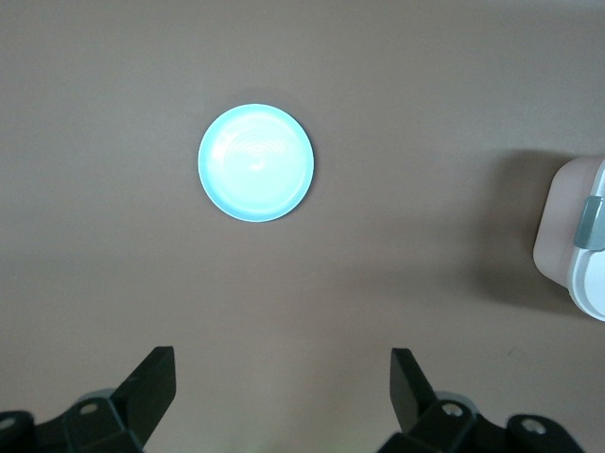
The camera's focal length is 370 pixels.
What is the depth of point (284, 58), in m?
0.573
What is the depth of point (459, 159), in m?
0.584
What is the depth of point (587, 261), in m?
0.445
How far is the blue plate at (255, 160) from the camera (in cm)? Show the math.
Actual size ≈ 18.5 cm
Edge pixels: (256, 104), (256, 221)
Apparent size = 221 − 104 = 117 px
Depth = focal length × actual size / apparent size = 370 × 18.5 / 117 = 58.5 cm
